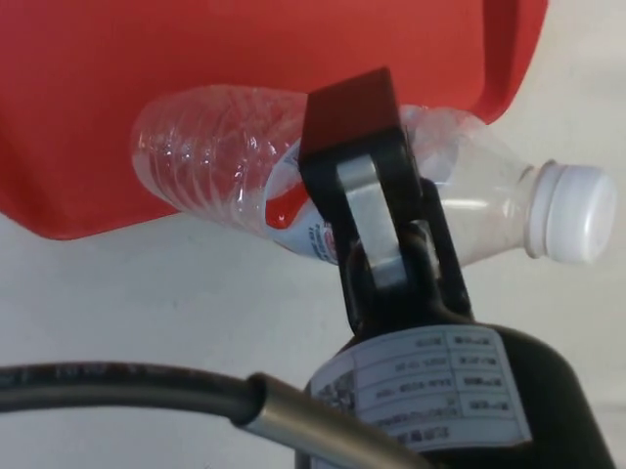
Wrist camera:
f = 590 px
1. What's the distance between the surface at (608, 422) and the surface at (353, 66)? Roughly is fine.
22 inches
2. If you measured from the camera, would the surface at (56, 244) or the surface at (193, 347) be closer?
The surface at (56, 244)
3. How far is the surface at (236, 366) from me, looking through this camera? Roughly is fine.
22 inches
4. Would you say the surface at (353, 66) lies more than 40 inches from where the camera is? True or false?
False
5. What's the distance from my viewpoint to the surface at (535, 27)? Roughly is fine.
15 inches
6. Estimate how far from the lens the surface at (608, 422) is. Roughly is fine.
28 inches
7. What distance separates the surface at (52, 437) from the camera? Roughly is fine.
23 inches
